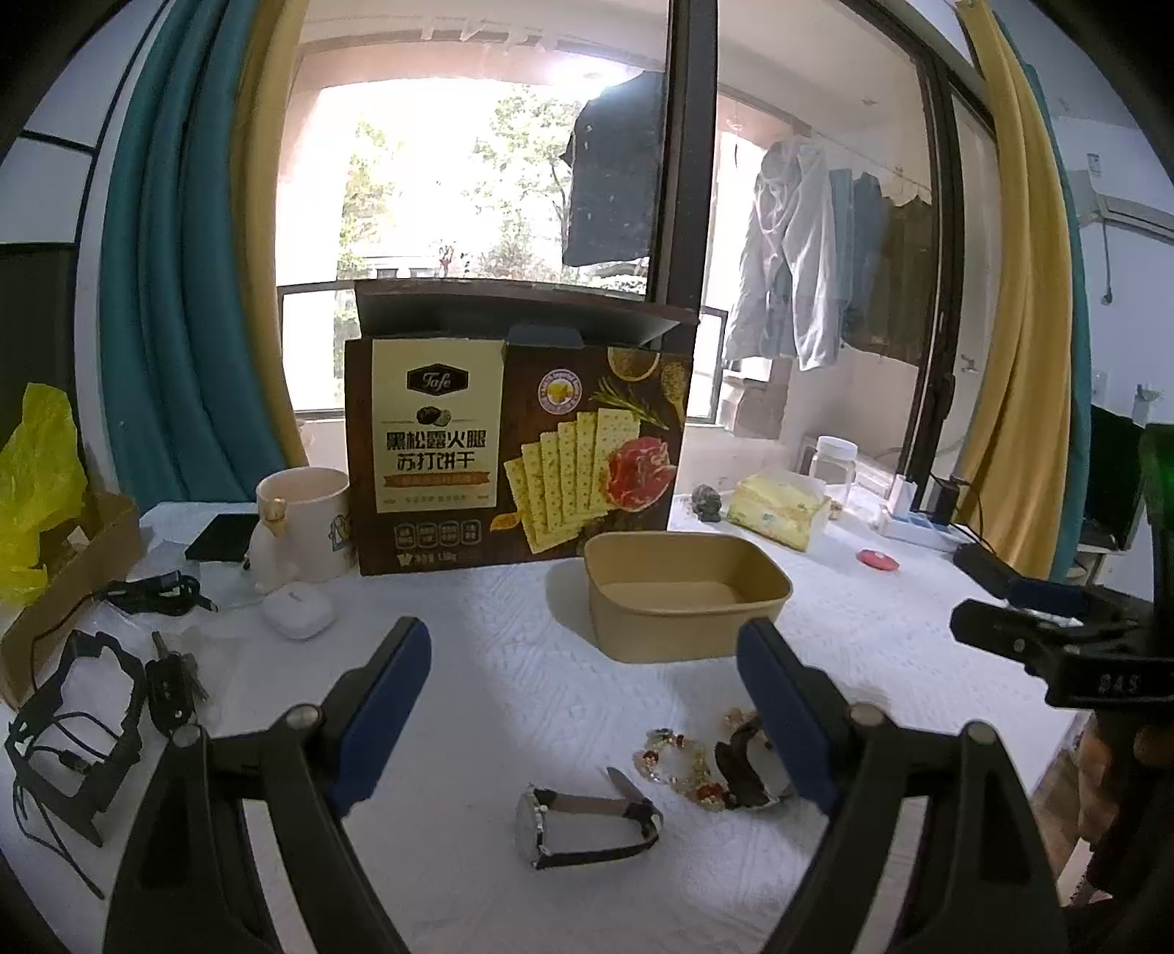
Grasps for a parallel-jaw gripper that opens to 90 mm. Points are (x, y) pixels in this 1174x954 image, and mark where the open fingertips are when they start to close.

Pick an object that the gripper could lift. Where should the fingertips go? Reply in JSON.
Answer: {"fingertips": [[573, 783], [610, 880]]}

